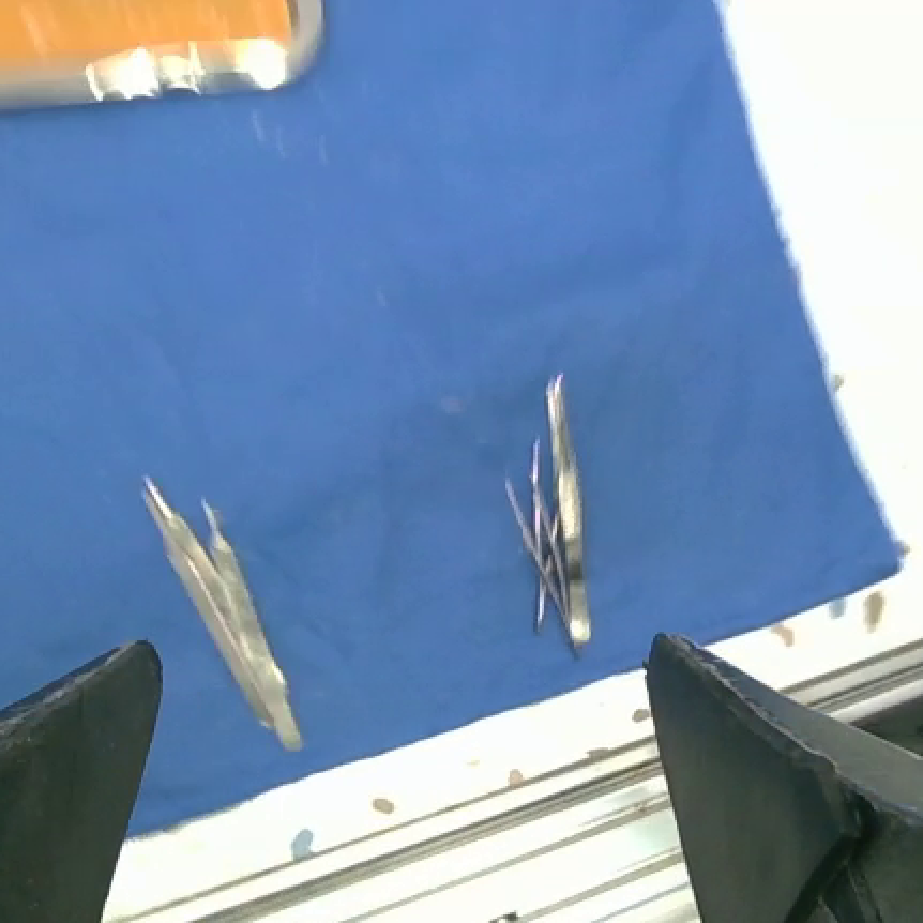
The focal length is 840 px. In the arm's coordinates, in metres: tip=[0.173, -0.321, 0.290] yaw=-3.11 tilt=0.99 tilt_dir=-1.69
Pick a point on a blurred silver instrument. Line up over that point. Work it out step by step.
Blurred silver instrument: at (560, 523)
Where the gripper would land: (303, 638)
Gap right in the image ≈ 0.134 m
Gap up in the image ≈ 0.062 m
Image right, in the arm's axes = (cos(yaw), sin(yaw)) = (cos(-3.11), sin(-3.11)) = (-1.000, -0.032)
Image up, in the arm's axes = (-sin(yaw), cos(yaw)) = (0.032, -1.000)
Move = gap right * image right + gap up * image up = 0.134 * (-1.000, -0.032) + 0.062 * (0.032, -1.000) = (-0.132, -0.066) m
New position = tip + move = (0.173, -0.321) + (-0.132, -0.066) = (0.041, -0.387) m
Length of the move = sqrt((-0.132)^2 + (-0.066)^2) = 0.148 m
Lined up before the move (within 0.02 m)? 0.148 >= 0.02, so no
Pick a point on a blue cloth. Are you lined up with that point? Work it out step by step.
Blue cloth: at (397, 255)
Where the gripper would land: (303, 638)
Gap right in the image ≈ 0.043 m
Gap up in the image ≈ 0.201 m
Image right, in the arm's axes = (cos(yaw), sin(yaw)) = (cos(-3.11), sin(-3.11)) = (-1.000, -0.032)
Image up, in the arm's axes = (-sin(yaw), cos(yaw)) = (0.032, -1.000)
Move = gap right * image right + gap up * image up = 0.043 * (-1.000, -0.032) + 0.201 * (0.032, -1.000) = (-0.037, -0.202) m
New position = tip + move = (0.173, -0.321) + (-0.037, -0.202) = (0.136, -0.523) m
Length of the move = sqrt((-0.037)^2 + (-0.202)^2) = 0.205 m
Lined up (within 0.02 m)? 0.205 >= 0.02, so no
